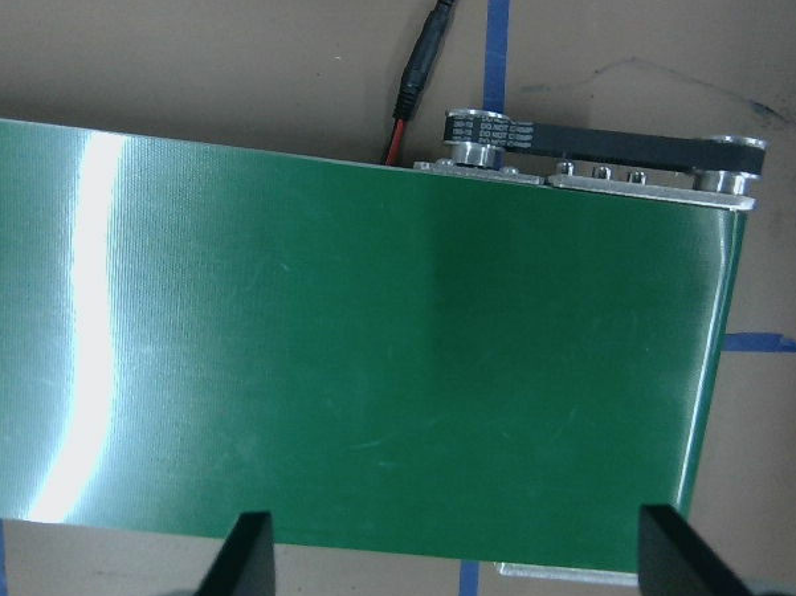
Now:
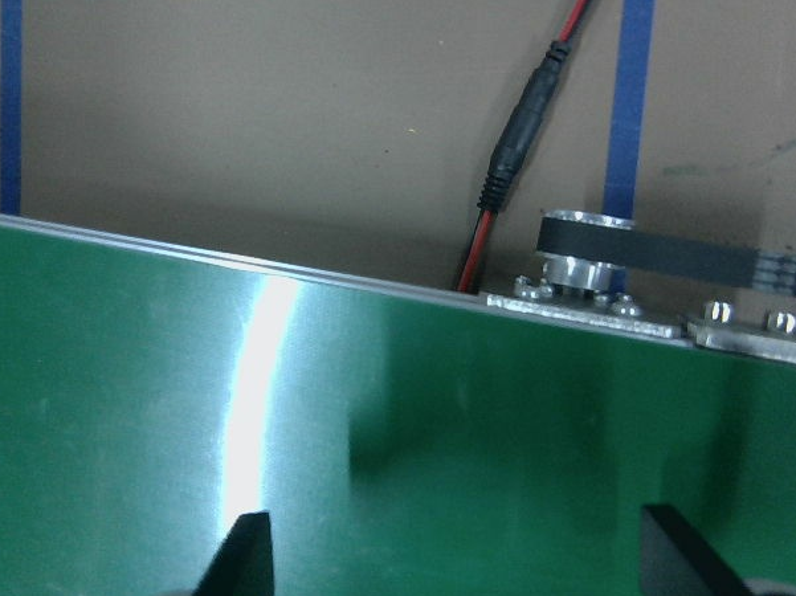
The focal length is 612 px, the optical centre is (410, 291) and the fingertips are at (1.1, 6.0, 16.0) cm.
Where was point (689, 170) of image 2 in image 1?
[539, 88]
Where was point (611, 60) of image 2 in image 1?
[483, 6]
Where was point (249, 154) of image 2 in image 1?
[202, 77]
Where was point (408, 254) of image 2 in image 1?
[340, 154]
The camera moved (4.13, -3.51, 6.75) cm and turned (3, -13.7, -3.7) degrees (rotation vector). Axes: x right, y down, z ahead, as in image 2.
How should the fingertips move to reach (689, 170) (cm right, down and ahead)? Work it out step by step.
Same point in image 1: (539, 88)
Lens distortion: small
With the camera's turn undone = (539, 88) rotated by (-3, 13.7, 3.7) degrees = (713, 121)
Shift in y = 121 - 170 = -49 px
Pixels from centre = 121 - 291 = -170 px
Depth = (focal length × move down - pixels from centre × move ahead) / shift = (612 × (-3.51) - (-170) × 6.75) / (-49) = (-2148.12 - (-1147.5)) / (-49) = -1000.62 / (-49) = 20.4 cm
Right of the camera = (x - centre x) × depth / focal length = (689 - 410) × 20.4 / 612 = 9.3 cm
Down from the camera = (y - centre y) × depth / focal length = (170 - 291) × 20.4 / 612 = -4.0 cm
Offset = (right, down, depth) - fingertips = (9.3, -4.0, 20.4) - (1.1, 6.0, 16.0) = (8.2, -10.0, 4.4) cm
Is that point where the fingertips would close? no
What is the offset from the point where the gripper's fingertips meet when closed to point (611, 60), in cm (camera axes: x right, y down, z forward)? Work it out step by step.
Same point in image 1: (483, 6)
Lens distortion: small
With the camera's turn undone = (483, 6) rotated by (-3, 13.7, 3.7) degrees = (654, 38)
Shift in x = 654 - 611 = 43 px
Pixels from centre = 654 - 410 = 244 px
Depth = (focal length × move right - pixels from centre × move ahead) / shift = (612 × 4.13 - 244 × 6.75) / 43 = (2527.56 - 1647) / 43 = 880.56 / 43 = 20.5 cm
Right of the camera = (x - centre x) × depth / focal length = (611 - 410) × 20.5 / 612 = 6.7 cm
Down from the camera = (y - centre y) × depth / focal length = (60 - 291) × 20.5 / 612 = -7.7 cm
Offset = (right, down, depth) - fingertips = (6.7, -7.7, 20.5) - (1.1, 6.0, 16.0) = (5.6, -13.7, 4.5) cm
Is that point where the fingertips would close? no
